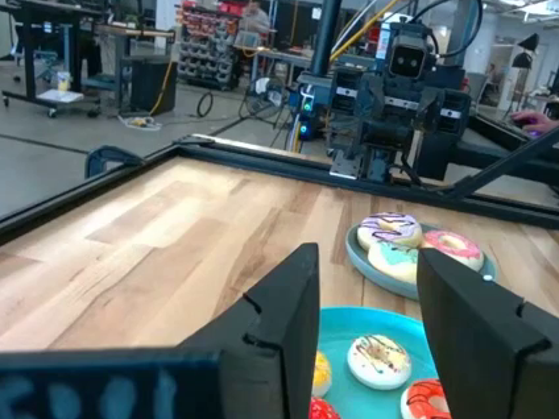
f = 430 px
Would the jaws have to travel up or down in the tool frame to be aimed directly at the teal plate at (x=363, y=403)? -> down
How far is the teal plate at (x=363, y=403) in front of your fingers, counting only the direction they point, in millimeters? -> about 130mm
